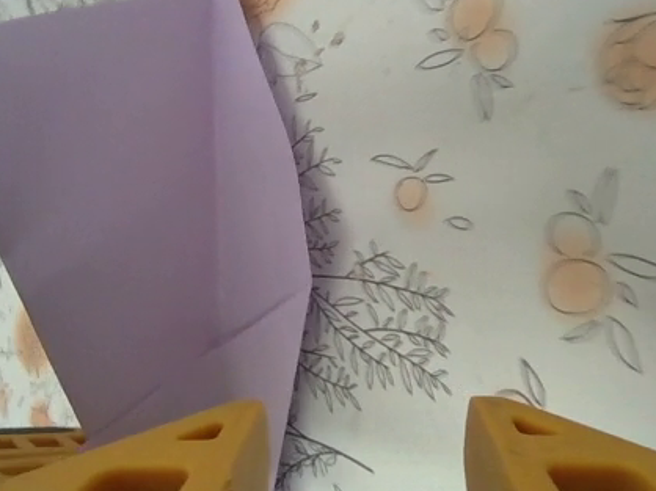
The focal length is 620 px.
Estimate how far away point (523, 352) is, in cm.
12.6
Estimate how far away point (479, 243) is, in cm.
13.2
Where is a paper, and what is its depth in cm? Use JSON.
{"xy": [113, 130], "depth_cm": 15.9}
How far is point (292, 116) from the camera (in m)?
0.168
